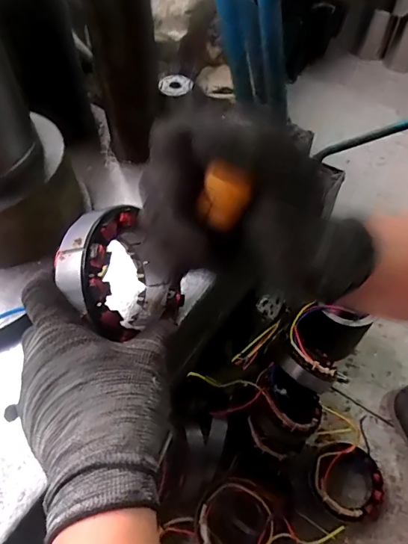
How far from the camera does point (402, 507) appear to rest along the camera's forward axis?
0.693 metres

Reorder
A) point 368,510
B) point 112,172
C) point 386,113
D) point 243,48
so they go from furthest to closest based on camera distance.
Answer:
1. point 386,113
2. point 368,510
3. point 243,48
4. point 112,172

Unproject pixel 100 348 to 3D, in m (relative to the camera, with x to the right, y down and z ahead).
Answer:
(-0.065, 0.048, 0.269)

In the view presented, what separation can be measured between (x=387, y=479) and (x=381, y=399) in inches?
5.51

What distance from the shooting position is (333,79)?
1.437 metres

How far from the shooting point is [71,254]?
29.9 centimetres

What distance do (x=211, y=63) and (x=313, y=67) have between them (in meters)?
0.583

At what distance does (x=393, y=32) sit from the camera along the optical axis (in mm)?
1401

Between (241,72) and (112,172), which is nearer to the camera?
(112,172)

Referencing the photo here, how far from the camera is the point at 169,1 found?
62.6 centimetres

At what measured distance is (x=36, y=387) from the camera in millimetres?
263

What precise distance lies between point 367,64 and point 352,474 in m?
1.352

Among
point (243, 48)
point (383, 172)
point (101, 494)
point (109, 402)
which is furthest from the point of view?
point (383, 172)

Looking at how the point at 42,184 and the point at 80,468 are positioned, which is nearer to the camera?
the point at 80,468

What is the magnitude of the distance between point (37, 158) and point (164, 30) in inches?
14.94

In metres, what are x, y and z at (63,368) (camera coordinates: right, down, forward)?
(-0.085, 0.058, 0.258)

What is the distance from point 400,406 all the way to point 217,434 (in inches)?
14.06

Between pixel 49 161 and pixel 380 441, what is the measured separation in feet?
2.318

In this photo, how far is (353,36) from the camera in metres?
1.445

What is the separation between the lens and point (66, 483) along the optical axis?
0.223m

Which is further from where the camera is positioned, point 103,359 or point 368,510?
point 368,510

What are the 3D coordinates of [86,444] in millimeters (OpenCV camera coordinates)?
(-63, 93, 230)

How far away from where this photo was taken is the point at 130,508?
0.692 ft
